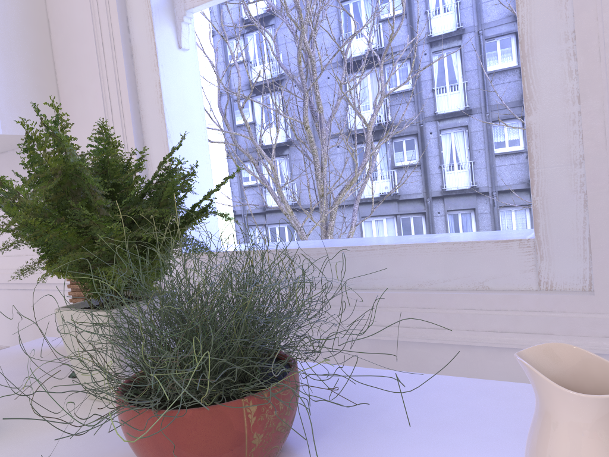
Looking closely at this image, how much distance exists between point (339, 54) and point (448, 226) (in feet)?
6.17

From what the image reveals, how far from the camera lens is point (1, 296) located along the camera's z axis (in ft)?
7.17

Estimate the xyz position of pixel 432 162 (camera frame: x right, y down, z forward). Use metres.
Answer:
(1.10, -0.57, 4.56)

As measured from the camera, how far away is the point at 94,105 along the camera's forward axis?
5.66 ft

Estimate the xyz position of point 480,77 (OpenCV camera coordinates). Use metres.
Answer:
(1.42, -1.22, 4.26)

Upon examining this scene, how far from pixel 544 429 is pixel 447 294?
0.69m

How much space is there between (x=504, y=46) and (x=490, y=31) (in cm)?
17

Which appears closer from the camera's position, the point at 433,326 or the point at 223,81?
the point at 433,326

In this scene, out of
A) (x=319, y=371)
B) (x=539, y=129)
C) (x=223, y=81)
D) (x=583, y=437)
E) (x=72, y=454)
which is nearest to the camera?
(x=583, y=437)

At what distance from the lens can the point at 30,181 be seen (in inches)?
32.3

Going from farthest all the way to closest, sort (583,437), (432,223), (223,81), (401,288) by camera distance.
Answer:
(223,81)
(432,223)
(401,288)
(583,437)

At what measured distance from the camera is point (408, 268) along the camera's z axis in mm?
1242

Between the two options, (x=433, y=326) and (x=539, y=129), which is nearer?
(x=539, y=129)

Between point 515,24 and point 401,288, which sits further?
point 515,24

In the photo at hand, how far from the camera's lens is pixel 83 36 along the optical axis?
172 cm

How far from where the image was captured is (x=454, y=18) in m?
4.32

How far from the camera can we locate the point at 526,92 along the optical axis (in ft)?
3.48

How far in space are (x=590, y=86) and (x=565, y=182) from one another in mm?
185

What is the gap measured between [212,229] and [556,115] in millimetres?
1104

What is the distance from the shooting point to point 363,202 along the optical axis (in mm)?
4951

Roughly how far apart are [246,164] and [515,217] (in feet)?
9.11

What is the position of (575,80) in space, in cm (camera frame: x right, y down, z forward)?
(52, -28, 101)

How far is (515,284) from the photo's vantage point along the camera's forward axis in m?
1.12
